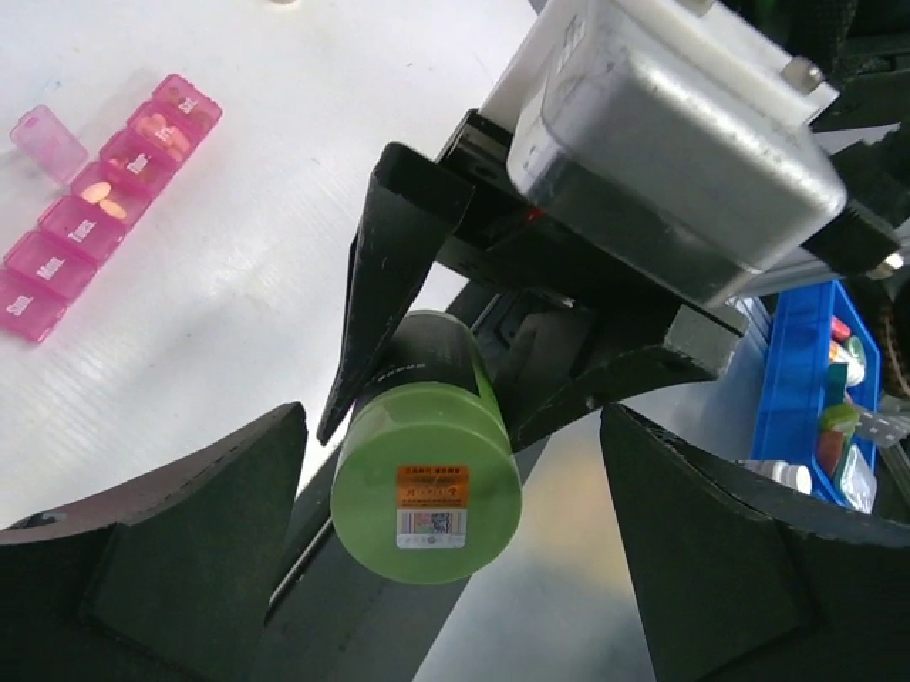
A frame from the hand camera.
I need to line up with the green pill bottle. How far sideways (millimeters)?
To line the gripper up with the green pill bottle, it needs to move 6 millimeters to the left.
